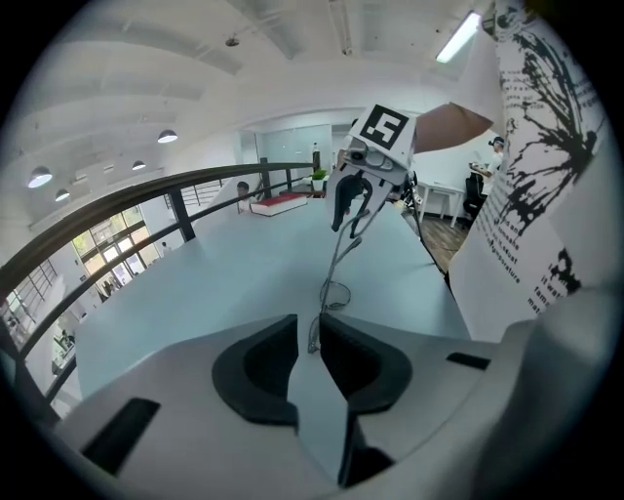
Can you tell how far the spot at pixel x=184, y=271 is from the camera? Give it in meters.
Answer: Around 0.316 m.
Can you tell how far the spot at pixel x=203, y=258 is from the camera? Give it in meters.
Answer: Around 0.373 m.
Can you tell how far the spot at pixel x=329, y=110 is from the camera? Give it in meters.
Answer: Around 2.637 m.
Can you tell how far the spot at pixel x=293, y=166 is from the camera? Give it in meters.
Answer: Around 1.796 m.
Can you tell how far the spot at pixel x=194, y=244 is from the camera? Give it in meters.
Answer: Around 0.459 m.
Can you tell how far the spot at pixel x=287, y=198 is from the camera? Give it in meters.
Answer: Around 0.757 m.
